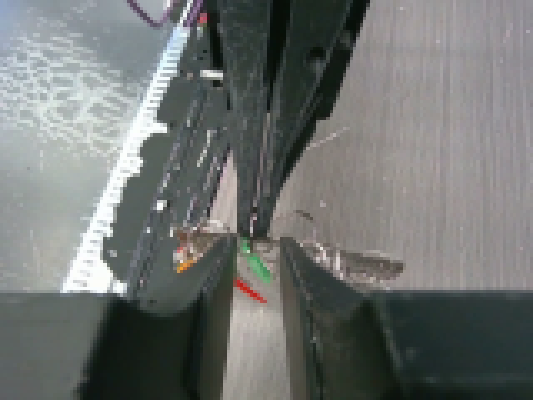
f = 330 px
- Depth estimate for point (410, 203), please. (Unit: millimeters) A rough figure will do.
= 329
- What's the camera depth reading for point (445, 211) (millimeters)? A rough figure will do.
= 322
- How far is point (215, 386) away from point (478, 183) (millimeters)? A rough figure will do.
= 342
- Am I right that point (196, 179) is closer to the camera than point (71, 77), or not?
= yes
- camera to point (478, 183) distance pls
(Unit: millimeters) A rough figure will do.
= 329
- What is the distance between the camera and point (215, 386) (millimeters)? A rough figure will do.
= 88
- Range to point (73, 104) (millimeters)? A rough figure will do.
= 427
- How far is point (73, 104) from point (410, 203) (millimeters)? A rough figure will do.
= 431
